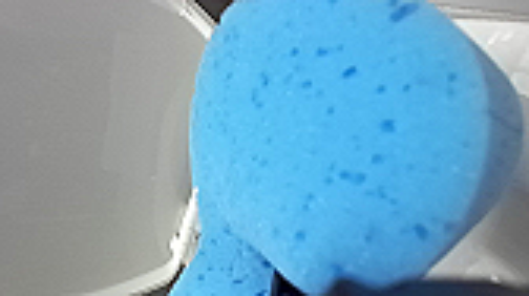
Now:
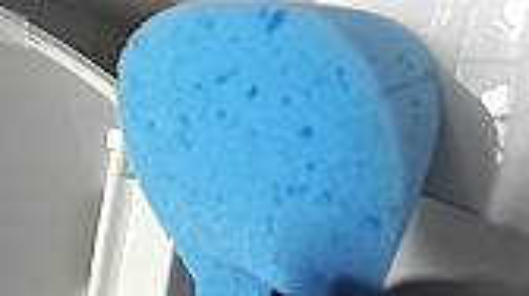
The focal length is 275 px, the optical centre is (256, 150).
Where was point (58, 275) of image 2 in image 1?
[168, 195]
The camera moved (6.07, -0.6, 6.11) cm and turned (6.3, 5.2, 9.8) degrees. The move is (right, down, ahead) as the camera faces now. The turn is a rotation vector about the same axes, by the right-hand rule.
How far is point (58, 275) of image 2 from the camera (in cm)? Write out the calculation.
Match in image 1: (168, 195)
Lens distortion: small
Without the rotation = (168, 195) rotated by (-6.3, -5.2, -9.8) degrees = (149, 246)
Parallax in x = 149 - 58 = 91 px
Pixels from centre = 149 - 256 = -107 px
Depth = (focal length × move right - pixels from centre × move ahead) / parallax = (275 × 6.07 - (-107) × 6.11) / 91 = (1669.25 - (-653.77)) / 91 = 2323.02 / 91 = 25.5 cm
